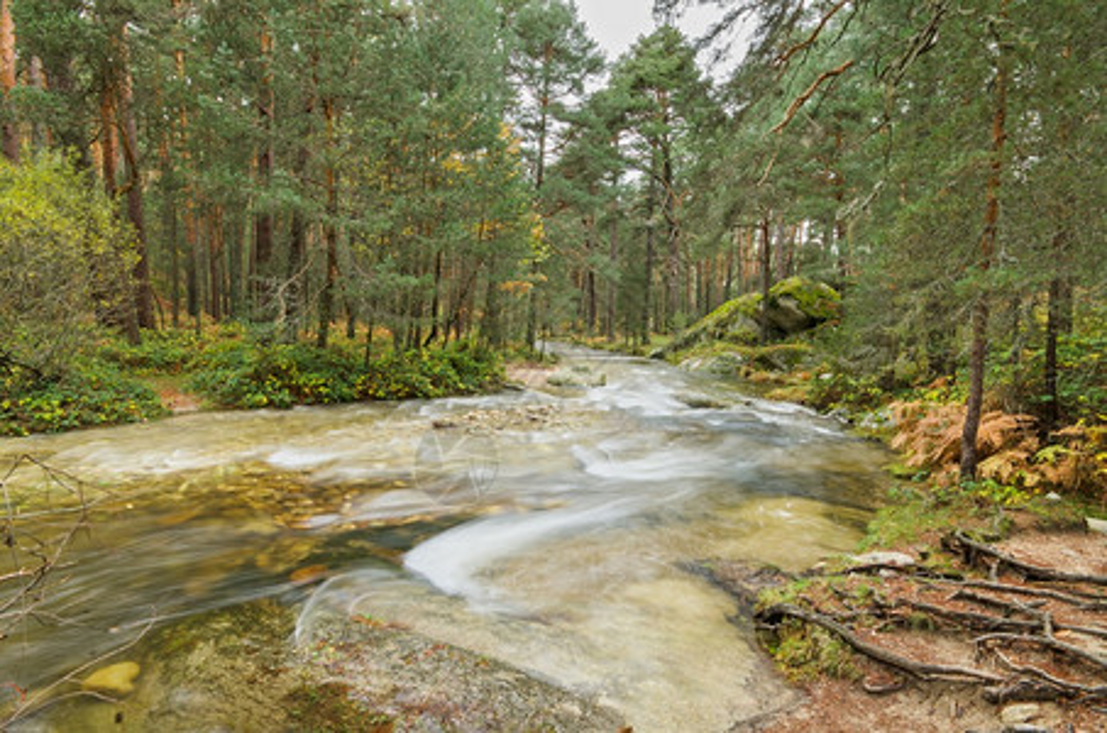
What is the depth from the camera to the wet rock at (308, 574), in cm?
415.6
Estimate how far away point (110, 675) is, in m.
2.779
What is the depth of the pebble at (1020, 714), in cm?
237.3
